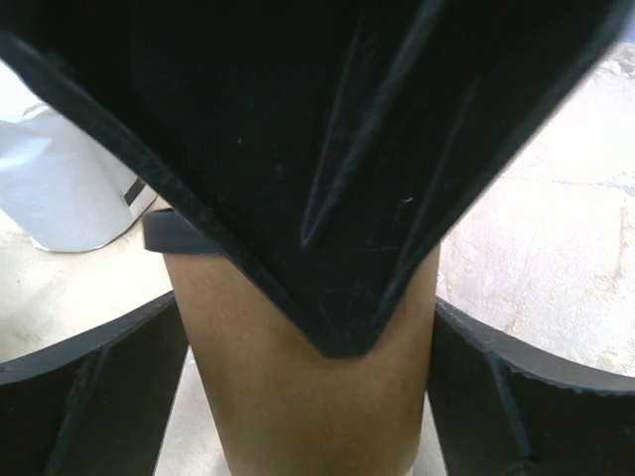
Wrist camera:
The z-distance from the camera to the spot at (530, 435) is 7.4 centimeters.
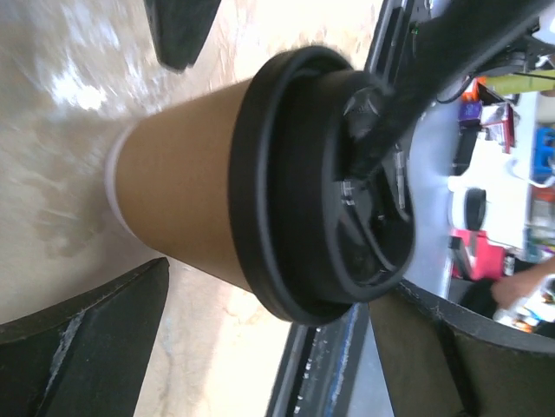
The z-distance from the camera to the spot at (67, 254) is 13.3 centimeters.
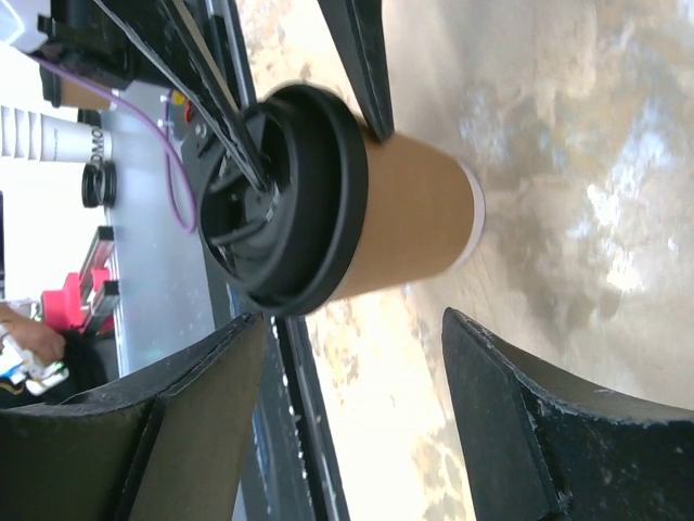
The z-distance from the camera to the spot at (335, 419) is 29.9 centimeters.
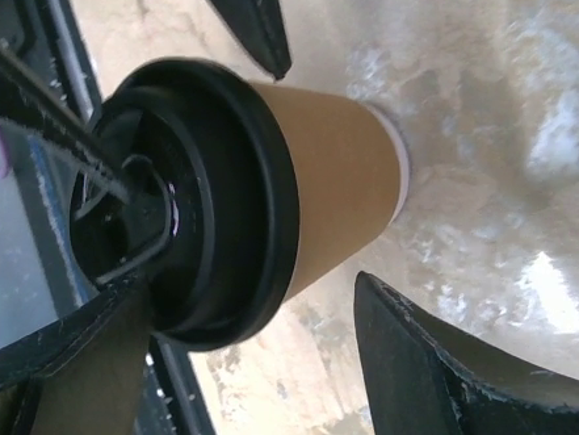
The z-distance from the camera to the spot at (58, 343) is 8.8 centimeters.
